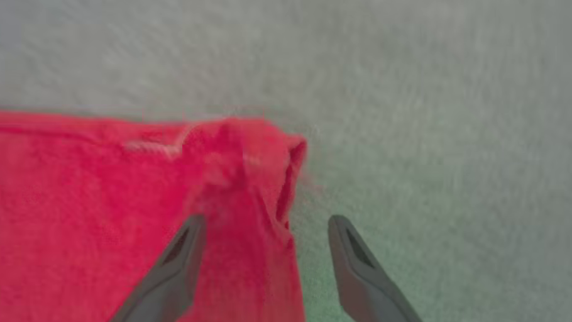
Depth reading at the spot at 424,146?
15.4 centimeters
In this picture, how far from the camera is the spot at 151,243?
11.7 centimeters
At what distance from the camera does the spot at 60,108 appear?
13.0 centimeters
Could you tell me how far apart the spot at 79,119 and the spot at 60,108 really are?
2.0 centimeters
distance the spot at 424,146 and the spot at 2,114
18.7 centimeters
